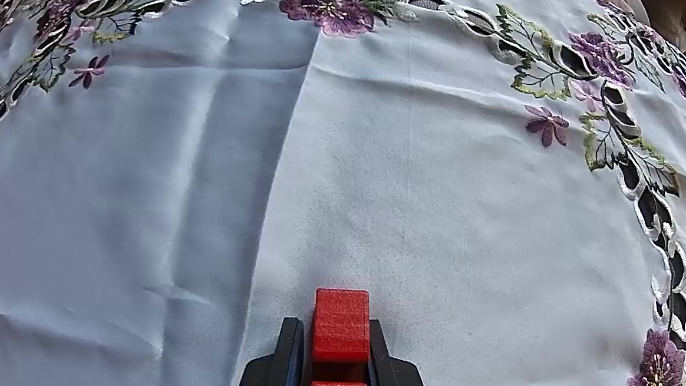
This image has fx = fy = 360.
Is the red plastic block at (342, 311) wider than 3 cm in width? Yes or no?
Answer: no
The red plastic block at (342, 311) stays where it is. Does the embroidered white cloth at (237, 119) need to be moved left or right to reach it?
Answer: right
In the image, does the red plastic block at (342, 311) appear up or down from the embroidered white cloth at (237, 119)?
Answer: down
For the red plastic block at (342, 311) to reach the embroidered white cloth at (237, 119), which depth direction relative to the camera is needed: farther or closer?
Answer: farther
